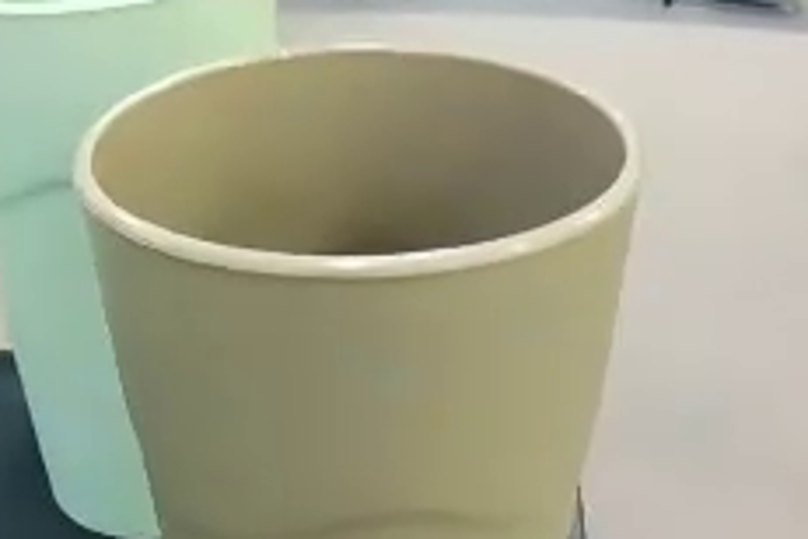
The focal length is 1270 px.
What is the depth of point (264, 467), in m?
0.178
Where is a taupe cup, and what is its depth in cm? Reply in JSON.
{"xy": [313, 439], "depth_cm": 17.2}
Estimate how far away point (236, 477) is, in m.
0.182
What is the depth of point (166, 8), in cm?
25.4
